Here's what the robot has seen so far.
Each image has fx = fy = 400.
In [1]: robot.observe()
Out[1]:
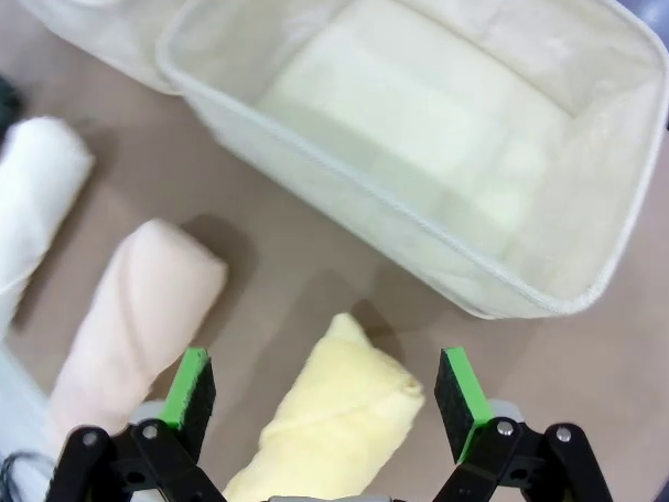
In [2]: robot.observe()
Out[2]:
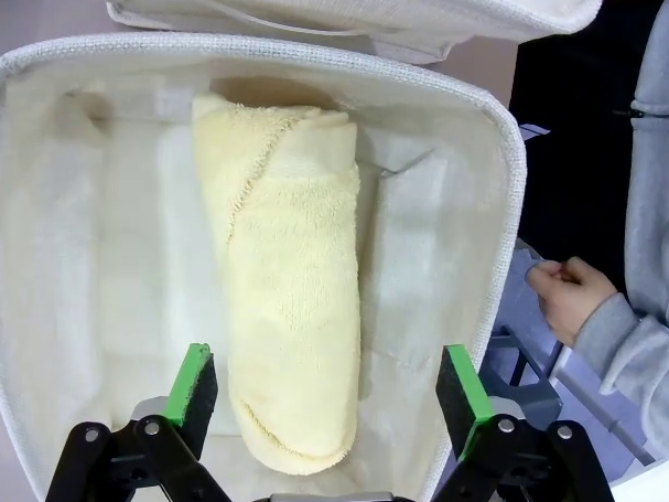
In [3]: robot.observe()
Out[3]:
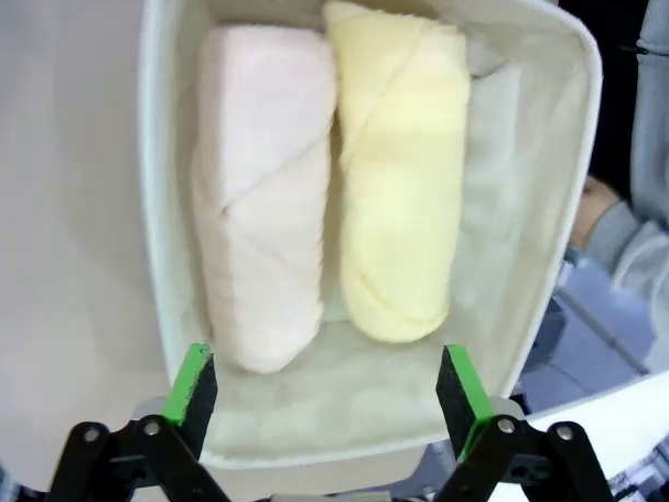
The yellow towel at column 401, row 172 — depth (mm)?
218
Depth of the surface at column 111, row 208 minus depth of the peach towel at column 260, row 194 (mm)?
54
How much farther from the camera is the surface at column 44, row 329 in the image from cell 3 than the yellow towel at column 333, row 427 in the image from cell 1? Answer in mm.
55
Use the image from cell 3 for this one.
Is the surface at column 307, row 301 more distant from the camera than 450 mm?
No.
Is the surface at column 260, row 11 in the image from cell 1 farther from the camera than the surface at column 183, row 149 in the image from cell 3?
Yes.
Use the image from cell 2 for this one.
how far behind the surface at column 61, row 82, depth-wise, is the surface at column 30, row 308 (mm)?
24
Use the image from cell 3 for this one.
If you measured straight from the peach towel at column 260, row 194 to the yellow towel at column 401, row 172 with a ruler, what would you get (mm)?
78
